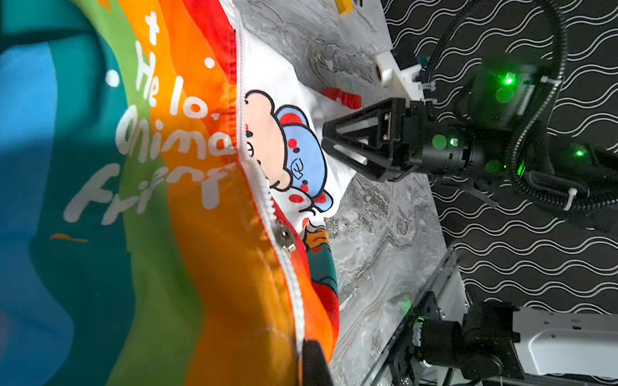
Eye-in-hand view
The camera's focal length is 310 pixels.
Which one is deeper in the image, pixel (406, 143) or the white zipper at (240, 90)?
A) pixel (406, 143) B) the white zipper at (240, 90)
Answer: A)
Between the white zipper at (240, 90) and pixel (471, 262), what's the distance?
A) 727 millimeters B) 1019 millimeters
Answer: A)
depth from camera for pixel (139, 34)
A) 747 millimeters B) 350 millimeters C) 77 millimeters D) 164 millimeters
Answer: D)
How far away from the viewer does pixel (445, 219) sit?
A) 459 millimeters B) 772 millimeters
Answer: B)
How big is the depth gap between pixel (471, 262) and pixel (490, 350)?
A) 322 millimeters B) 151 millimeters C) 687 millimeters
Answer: A)
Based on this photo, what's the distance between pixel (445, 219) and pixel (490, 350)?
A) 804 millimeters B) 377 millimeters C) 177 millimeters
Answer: B)
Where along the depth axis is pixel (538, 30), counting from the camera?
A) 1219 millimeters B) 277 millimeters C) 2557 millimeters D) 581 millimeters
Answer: D)
